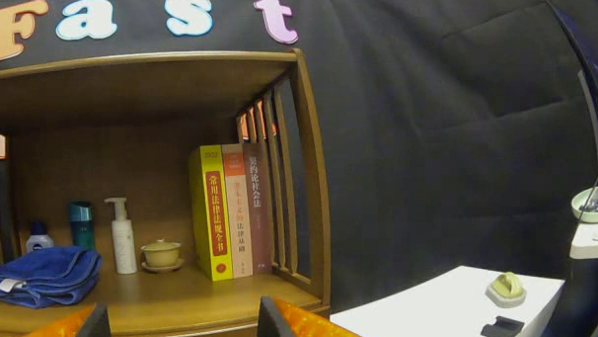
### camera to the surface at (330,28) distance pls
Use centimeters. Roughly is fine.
163 cm

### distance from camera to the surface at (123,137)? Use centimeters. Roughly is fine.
71 cm

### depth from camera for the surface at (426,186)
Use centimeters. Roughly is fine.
144 cm

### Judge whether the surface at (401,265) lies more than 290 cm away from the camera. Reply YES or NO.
NO

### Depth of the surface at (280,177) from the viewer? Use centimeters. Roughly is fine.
60 cm

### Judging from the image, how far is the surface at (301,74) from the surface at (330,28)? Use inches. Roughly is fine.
53 in

